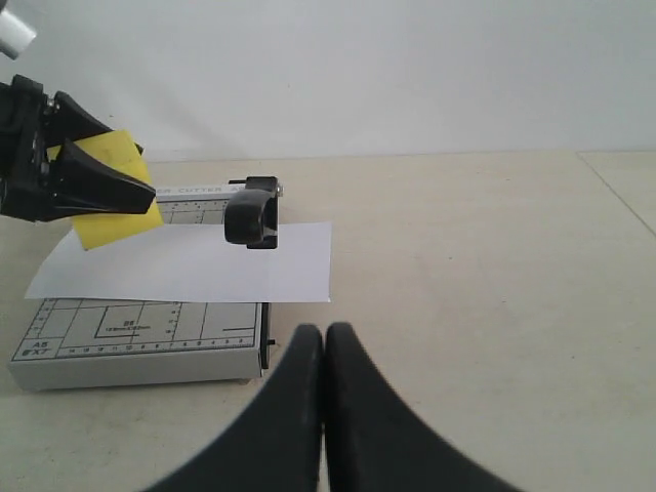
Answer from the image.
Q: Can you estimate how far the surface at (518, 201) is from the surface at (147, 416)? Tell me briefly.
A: Close to 44.6cm.
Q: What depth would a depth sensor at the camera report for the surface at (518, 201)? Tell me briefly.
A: 58.6cm, roughly.
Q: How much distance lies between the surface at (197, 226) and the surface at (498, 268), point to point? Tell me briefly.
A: Looks like 29.5cm.
